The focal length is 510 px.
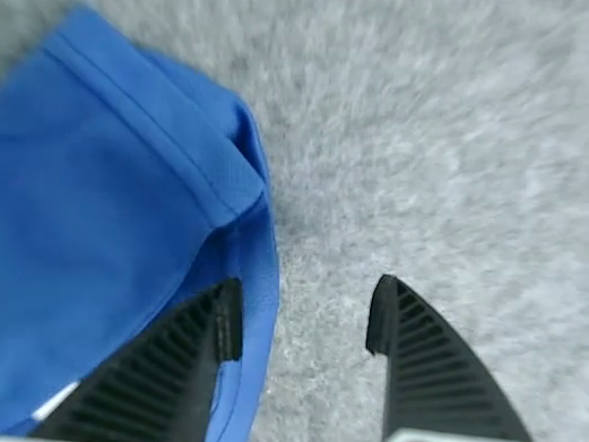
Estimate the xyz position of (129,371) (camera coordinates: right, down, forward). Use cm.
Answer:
(-3.0, 2.7, 9.4)

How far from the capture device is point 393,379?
0.09 m

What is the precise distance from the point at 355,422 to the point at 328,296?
43mm

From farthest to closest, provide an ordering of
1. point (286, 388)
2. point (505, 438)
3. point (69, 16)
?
point (286, 388)
point (69, 16)
point (505, 438)

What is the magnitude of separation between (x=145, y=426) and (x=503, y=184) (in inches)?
4.69

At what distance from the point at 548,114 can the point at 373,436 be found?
113 mm

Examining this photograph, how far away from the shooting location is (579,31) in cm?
14.5

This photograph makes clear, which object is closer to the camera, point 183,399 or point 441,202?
point 183,399

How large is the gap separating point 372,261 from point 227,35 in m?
0.08

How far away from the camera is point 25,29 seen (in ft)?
0.47

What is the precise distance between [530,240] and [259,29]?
0.336 feet

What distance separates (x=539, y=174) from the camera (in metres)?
0.15

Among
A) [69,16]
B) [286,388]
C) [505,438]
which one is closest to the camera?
[505,438]

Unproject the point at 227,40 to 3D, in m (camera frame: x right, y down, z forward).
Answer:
(-0.019, -0.052, 0.145)

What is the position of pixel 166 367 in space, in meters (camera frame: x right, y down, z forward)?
(-0.024, 0.027, 0.098)

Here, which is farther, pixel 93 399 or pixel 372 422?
pixel 372 422

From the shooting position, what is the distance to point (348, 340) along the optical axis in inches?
6.41

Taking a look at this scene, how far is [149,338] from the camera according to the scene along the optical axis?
0.10 meters

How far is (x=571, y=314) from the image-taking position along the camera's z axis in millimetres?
162

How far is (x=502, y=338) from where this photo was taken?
16.4 cm

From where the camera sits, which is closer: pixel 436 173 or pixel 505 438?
pixel 505 438

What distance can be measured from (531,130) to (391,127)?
4.1cm

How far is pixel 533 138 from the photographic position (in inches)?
5.95
